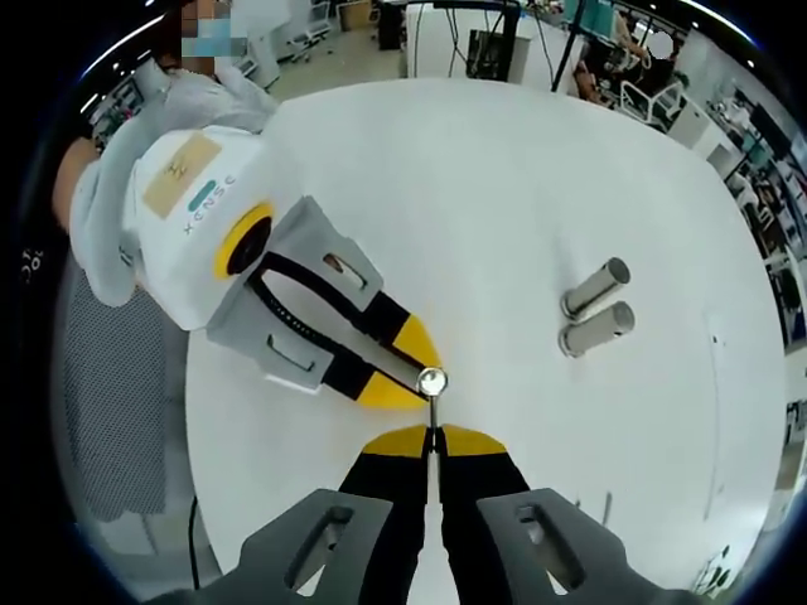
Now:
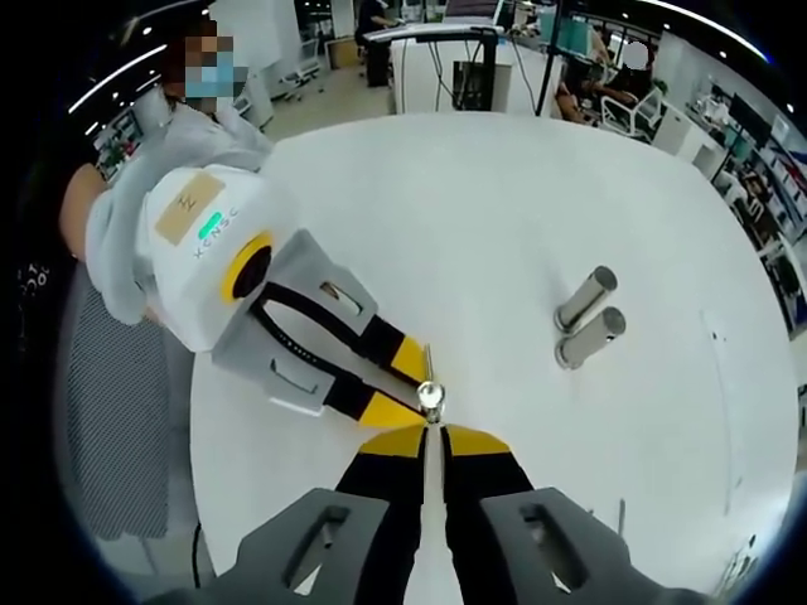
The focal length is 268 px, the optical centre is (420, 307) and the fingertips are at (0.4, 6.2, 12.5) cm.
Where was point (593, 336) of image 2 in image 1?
[600, 329]
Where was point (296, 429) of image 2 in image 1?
[293, 407]
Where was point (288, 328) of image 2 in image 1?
[287, 301]
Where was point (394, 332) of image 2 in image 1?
[398, 310]
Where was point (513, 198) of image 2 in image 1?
[527, 174]
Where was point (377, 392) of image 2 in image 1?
[377, 372]
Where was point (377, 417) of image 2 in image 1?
[375, 398]
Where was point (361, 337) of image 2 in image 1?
[363, 313]
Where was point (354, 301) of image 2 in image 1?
[359, 275]
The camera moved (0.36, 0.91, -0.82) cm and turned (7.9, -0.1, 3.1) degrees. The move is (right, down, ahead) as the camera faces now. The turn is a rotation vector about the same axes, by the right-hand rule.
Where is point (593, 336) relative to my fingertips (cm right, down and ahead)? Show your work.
Match in image 1: (600, 329)
Lens distortion: too large to triangulate
Depth by eye ≈ 14.2 cm
Right of the camera ≈ 10.8 cm
Down from the camera ≈ 1.8 cm
Offset = (right, down, depth) − fingertips = (10.8, 1.8, 14.2) − (0.4, 6.2, 12.5) = (10.4, -4.4, 1.7) cm
Is that point where the fingertips would close? no
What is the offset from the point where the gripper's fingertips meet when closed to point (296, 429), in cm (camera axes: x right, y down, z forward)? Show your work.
Match in image 1: (293, 407)
Lens distortion: too large to triangulate
Depth by eye ≈ 16.5 cm
Right of the camera ≈ -9.0 cm
Down from the camera ≈ 8.9 cm
Offset = (right, down, depth) − fingertips = (-9.0, 8.9, 16.5) − (0.4, 6.2, 12.5) = (-9.4, 2.7, 4.0) cm
Is that point where the fingertips would close? no
